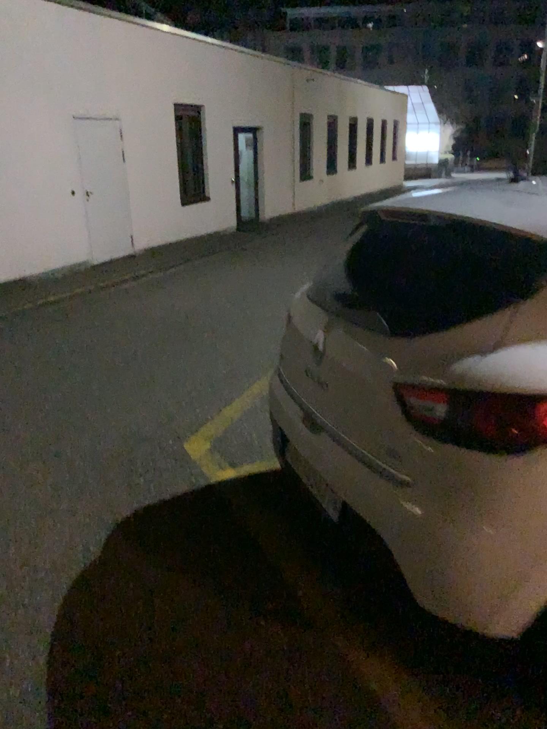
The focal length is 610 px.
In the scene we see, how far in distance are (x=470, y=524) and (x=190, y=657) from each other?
1.07 meters

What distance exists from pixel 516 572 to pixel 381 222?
1330mm

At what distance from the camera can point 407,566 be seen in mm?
1553

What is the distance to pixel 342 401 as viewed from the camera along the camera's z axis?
1.84 meters

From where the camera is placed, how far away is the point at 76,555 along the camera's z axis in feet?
8.25

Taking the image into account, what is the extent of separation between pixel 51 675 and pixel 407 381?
1436 millimetres

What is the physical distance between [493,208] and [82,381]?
3.60 meters

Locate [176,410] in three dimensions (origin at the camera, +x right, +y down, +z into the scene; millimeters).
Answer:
(-633, 355, 4012)

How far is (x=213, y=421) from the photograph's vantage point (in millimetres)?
3779

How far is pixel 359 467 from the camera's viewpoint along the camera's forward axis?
5.73 ft

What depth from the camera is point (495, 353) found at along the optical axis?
147cm

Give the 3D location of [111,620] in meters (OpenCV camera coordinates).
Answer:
(-0.57, 0.93, 2.13)

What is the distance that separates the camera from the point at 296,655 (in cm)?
193

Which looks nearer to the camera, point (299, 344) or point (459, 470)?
point (459, 470)

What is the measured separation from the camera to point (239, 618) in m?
2.12

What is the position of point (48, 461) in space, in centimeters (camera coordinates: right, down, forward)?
(-125, 58, 337)

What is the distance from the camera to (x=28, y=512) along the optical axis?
9.39ft

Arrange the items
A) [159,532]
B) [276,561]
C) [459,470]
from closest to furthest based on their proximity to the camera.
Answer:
[459,470], [276,561], [159,532]

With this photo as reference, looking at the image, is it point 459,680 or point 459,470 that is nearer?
point 459,470

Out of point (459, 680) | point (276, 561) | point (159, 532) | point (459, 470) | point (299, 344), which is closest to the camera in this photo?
point (459, 470)

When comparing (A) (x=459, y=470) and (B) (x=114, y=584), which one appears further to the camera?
(B) (x=114, y=584)

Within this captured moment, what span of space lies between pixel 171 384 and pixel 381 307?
294cm

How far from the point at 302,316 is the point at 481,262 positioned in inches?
29.7
